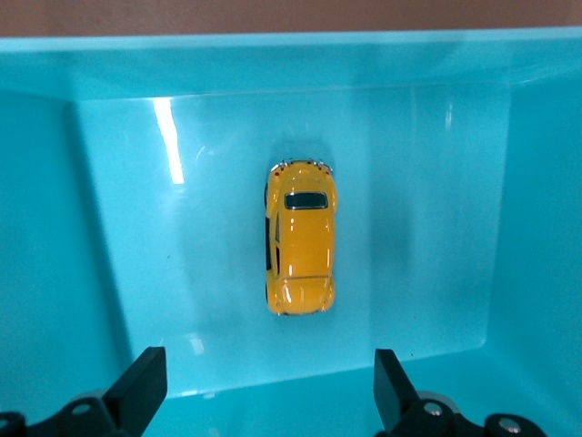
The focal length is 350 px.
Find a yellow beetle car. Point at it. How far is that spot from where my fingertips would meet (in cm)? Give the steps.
Where the fingertips would meet: pixel (271, 355), depth ~ 16.4 cm
Yellow beetle car: pixel (300, 188), depth ~ 20.1 cm
Ahead = object depth - fingertip depth = 20.1 - 16.4 = 3.7 cm
Right of the fingertips ~ 1.4 cm
Down from the fingertips ~ -8.1 cm
Total distance = sqrt(ahead**2 + right**2 + down**2) = sqrt(3.7**2 + 1.4**2 + (-8.1)**2) = 9.0 cm
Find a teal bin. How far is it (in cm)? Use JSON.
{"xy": [142, 143], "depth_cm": 21.5}
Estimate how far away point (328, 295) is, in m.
0.217
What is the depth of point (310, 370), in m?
0.280
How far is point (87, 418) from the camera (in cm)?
9.9
